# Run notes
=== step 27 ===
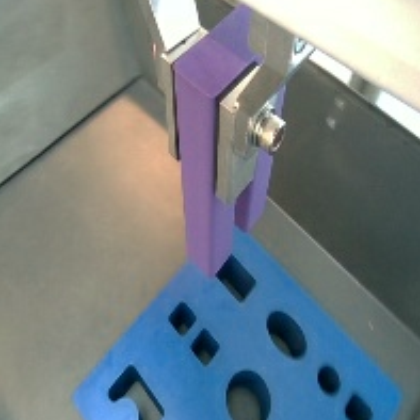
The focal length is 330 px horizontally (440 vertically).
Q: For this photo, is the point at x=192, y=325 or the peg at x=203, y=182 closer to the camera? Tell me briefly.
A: That's the peg at x=203, y=182.
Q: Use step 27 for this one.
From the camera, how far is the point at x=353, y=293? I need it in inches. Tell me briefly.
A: It's about 16.9 inches away.
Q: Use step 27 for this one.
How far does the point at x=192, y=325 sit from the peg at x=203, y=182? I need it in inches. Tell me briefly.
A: Estimated: 8.8 inches.
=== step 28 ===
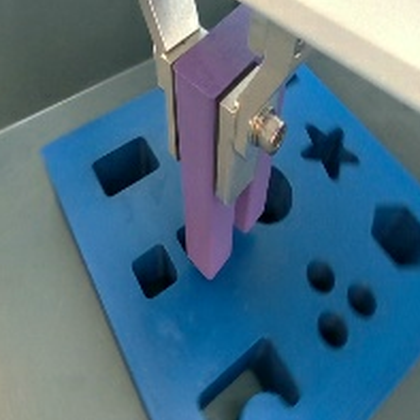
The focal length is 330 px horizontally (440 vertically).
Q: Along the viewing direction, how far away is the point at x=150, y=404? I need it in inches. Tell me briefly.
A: Maybe 6.7 inches.
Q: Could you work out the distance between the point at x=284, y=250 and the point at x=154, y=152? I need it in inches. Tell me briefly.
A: Roughly 4.2 inches.
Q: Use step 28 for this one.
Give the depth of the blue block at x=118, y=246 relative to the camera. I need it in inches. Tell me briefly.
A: Looks like 8.2 inches.
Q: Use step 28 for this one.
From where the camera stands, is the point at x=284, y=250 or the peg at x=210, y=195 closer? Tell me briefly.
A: The closer one is the peg at x=210, y=195.
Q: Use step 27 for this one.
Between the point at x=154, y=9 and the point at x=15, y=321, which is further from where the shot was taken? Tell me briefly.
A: The point at x=15, y=321.
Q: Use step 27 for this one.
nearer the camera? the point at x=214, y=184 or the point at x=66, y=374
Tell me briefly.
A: The point at x=214, y=184, I think.
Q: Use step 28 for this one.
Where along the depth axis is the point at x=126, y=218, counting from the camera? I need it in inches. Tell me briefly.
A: The point at x=126, y=218 sits about 8.6 inches away.
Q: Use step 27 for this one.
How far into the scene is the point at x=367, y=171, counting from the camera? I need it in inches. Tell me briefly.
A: Its depth is about 14.4 inches.
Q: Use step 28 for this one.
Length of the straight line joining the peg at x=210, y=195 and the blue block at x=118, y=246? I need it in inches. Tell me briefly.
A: That's roughly 3.3 inches.
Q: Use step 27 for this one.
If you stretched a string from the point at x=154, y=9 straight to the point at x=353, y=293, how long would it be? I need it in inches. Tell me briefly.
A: Straight line: 15.5 inches.
